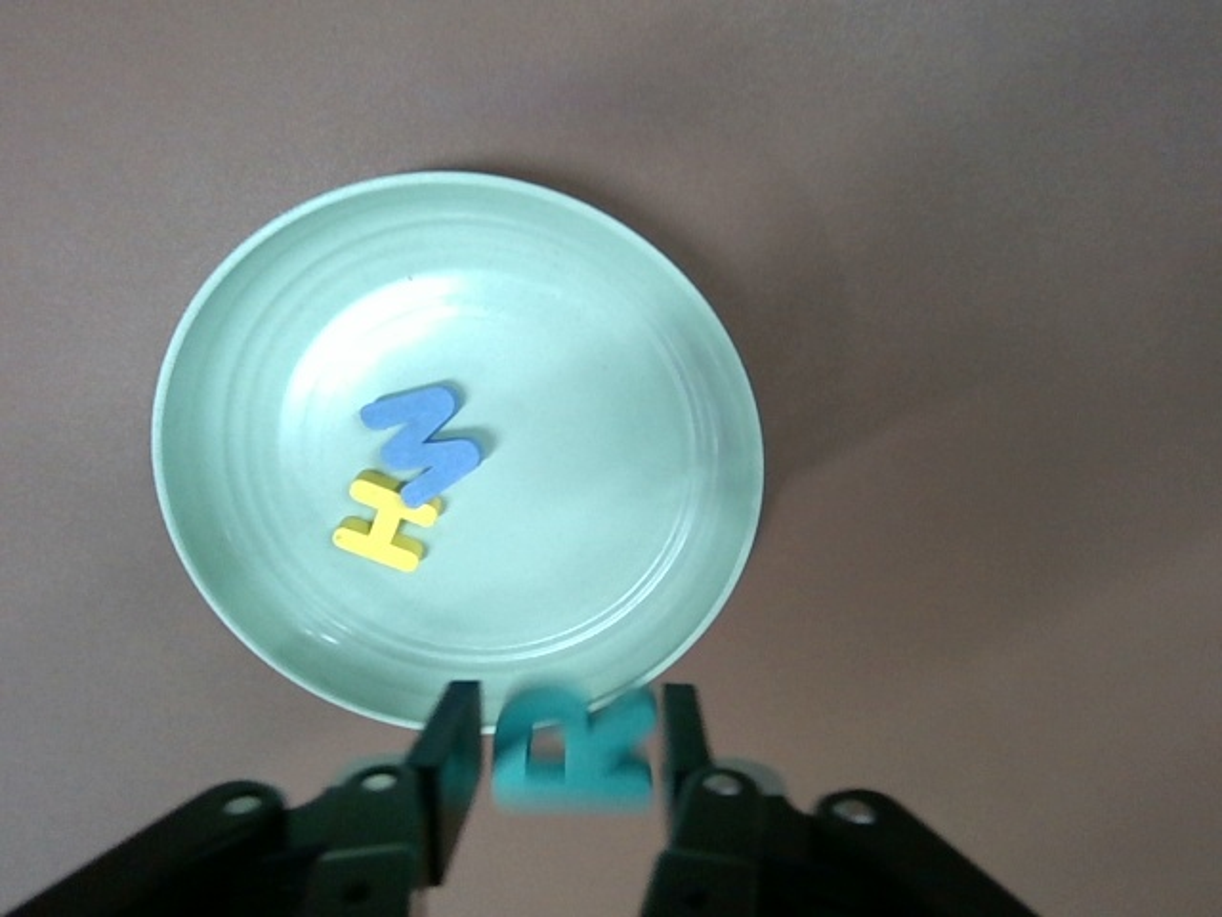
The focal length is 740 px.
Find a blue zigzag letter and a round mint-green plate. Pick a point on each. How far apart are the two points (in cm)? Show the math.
Blue zigzag letter: pixel (422, 411), depth ≈ 25.2 cm
Round mint-green plate: pixel (587, 553), depth ≈ 27.6 cm
Difference in the image plane ≈ 7.5 cm
Depth difference = 27.6 − 25.2 = 2.4 cm
Straight-line distance = √(difference in the image plane² + depth difference²) = √(7.5² + 2.4²) = 7.9 cm
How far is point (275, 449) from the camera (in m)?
0.255
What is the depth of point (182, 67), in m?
0.219
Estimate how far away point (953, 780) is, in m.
0.337
